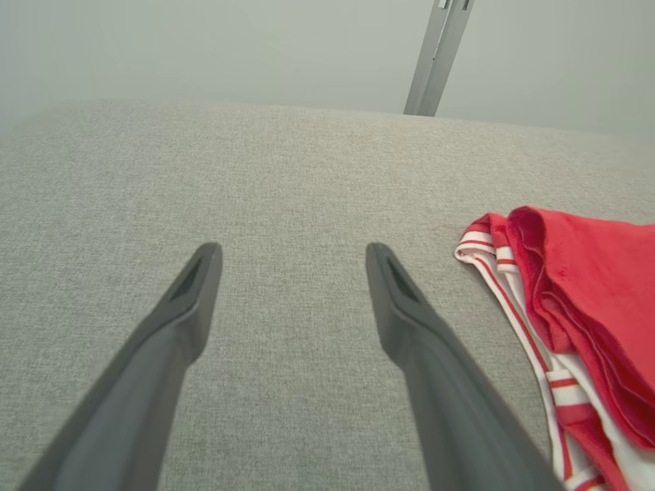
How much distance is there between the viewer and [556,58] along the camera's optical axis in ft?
2.523

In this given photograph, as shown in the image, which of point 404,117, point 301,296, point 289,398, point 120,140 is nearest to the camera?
point 289,398

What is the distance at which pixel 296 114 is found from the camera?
1.419 ft

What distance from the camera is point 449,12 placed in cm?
68.9

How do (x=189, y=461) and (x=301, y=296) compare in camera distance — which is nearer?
(x=189, y=461)

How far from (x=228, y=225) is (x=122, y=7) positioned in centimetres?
62.5

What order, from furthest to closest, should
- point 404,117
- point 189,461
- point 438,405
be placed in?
point 404,117
point 189,461
point 438,405

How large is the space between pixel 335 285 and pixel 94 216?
0.584 ft

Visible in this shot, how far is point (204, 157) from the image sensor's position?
1.030 ft

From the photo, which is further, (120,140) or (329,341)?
(120,140)

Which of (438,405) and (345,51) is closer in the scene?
(438,405)

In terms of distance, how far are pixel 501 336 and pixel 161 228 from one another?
22.3 centimetres

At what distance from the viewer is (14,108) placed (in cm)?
67.2

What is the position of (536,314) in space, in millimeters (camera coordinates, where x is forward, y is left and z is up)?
(215, -117, -38)

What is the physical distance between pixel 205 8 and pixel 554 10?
0.663 metres

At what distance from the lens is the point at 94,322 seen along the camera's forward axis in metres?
0.181

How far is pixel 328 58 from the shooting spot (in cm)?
71.1

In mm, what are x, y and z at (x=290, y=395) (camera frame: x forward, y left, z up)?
(176, 18, -73)

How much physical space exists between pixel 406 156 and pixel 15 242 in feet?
1.094

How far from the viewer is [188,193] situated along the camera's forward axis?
0.889 ft

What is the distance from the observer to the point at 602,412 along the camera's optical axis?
6.93 inches

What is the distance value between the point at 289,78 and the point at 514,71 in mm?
470

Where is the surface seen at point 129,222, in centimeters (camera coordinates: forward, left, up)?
(23.9, 13.8, 1.7)
